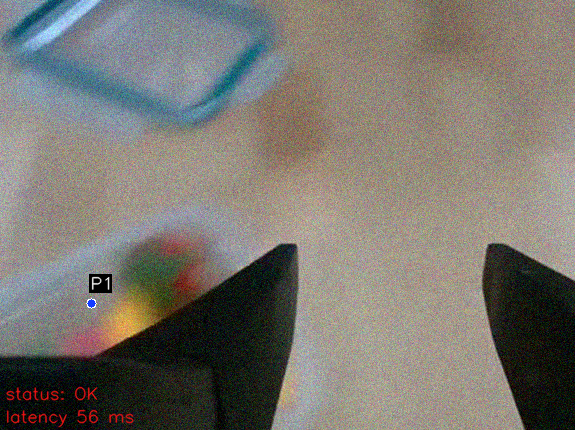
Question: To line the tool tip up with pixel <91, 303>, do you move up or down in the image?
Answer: down

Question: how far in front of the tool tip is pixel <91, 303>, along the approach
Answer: approximately 125 millimeters

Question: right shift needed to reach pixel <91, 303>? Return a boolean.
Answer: false

